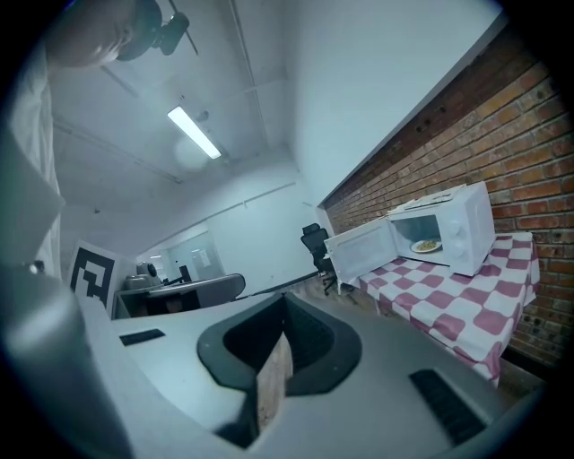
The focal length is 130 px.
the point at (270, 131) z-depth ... 2.4 m
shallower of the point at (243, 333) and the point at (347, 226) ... The point at (243, 333)
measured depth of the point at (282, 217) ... 3.0 m
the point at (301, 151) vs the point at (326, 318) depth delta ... 2.1 m
